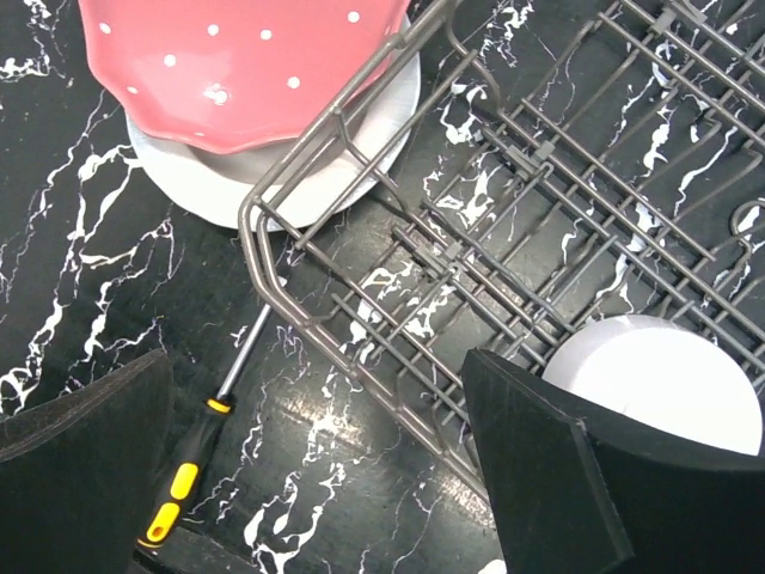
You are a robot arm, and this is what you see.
**Question:** In the camera view, which way is the white bowl at pixel <632, 364> from the pink plate at pixel <225, 71>: left or right?
**Answer:** Right

**Question:** Would the fingertips overshoot the white bowl at pixel <632, 364> if the gripper advanced 4 cm?
**Answer:** No

